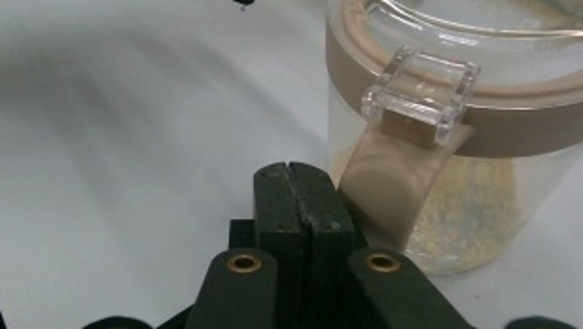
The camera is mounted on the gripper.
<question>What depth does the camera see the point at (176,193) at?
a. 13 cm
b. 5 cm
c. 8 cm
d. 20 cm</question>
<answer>d</answer>
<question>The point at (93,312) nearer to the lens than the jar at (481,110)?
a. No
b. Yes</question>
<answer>a</answer>
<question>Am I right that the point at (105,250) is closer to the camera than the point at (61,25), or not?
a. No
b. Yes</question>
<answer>b</answer>
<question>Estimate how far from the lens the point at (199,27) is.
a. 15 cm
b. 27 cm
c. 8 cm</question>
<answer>b</answer>
